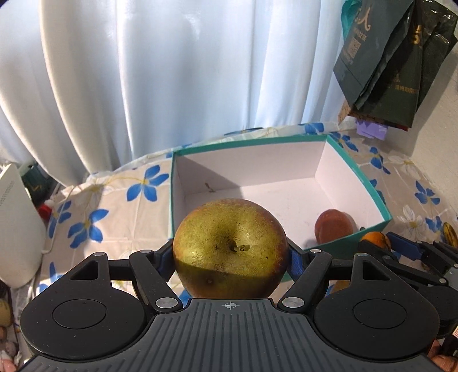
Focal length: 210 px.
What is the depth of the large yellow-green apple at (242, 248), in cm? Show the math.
Real span ≈ 6.2 cm
Endpoints: (172, 248), (288, 248)
Span in the image = 288 - 172 = 116 px
Distance = focal length * real span / span in the image = 210 * 6.2 / 116 = 11.2 cm
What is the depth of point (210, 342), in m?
0.044
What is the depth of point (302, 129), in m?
0.547
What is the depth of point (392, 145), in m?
0.531
